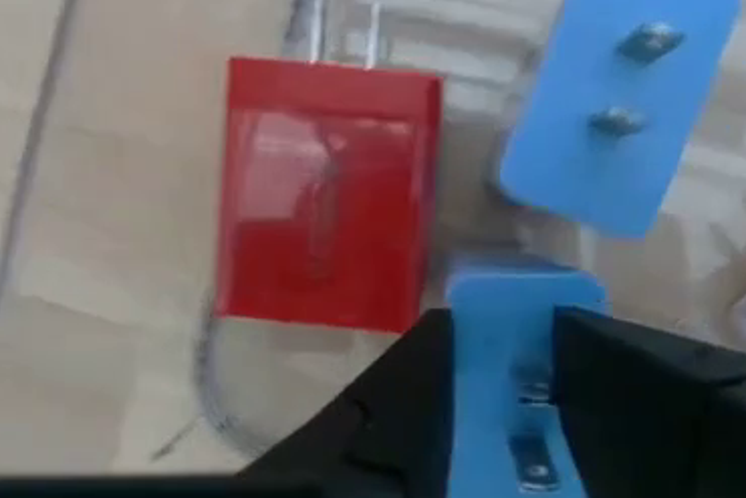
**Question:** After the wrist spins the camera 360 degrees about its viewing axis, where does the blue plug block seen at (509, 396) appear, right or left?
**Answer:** right

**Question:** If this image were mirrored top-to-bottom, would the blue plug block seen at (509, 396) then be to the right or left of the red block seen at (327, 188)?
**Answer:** right

